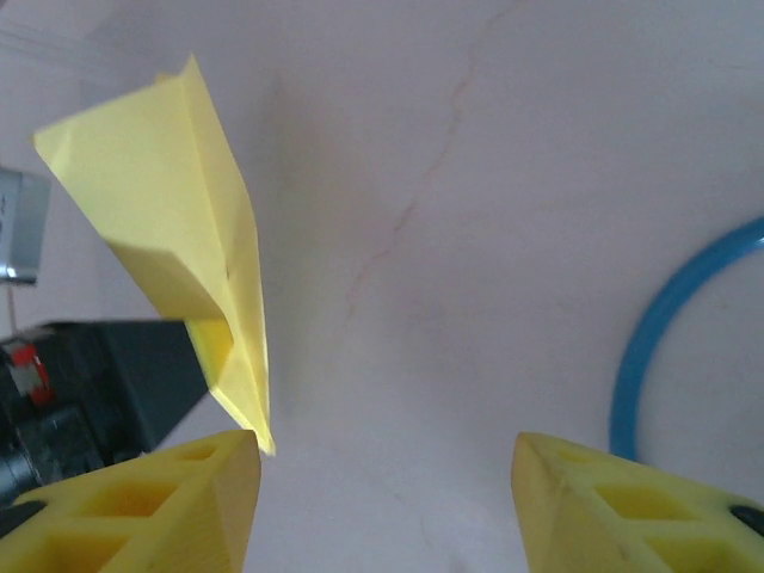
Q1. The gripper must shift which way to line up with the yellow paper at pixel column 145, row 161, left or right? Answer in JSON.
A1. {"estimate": "left"}

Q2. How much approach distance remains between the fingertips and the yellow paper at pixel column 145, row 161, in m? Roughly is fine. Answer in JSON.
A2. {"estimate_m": 0.13}

